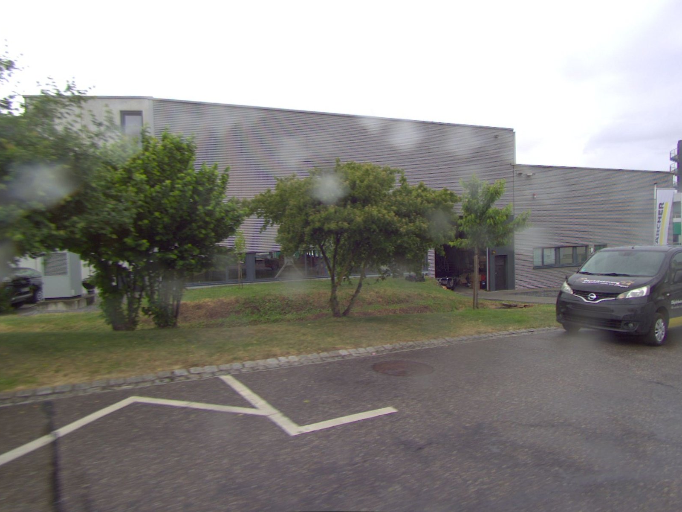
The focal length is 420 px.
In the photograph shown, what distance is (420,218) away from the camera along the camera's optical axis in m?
8.13

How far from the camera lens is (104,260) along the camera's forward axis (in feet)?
26.9

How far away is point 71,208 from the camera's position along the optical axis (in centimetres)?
613

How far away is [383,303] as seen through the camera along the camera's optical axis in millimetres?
16171

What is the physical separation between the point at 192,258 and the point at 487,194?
24.3 ft

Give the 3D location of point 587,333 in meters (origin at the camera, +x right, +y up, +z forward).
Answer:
(4.65, -1.40, 7.93)

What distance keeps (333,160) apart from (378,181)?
1504 millimetres

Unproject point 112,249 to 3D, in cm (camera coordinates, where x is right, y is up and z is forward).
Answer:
(-407, 11, 745)

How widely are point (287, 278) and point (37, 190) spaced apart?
48.0 feet

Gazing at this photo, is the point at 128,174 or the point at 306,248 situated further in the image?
the point at 306,248

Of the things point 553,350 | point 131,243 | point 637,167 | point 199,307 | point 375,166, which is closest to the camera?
point 131,243

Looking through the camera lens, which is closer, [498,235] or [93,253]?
[93,253]

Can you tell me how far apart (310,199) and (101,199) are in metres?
3.67

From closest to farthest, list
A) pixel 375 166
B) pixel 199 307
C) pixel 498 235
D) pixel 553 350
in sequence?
pixel 553 350
pixel 375 166
pixel 498 235
pixel 199 307

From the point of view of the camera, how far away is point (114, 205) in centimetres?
638

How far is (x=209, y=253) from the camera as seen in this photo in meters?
9.11

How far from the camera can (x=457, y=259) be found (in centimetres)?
3456

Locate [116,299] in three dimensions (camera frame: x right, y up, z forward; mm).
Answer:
(-4397, -819, 8164)

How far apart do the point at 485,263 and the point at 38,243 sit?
2455cm

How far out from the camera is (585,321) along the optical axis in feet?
26.0

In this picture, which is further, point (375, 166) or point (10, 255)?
point (375, 166)

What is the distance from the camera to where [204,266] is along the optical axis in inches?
322

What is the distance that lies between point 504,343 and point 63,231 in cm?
666
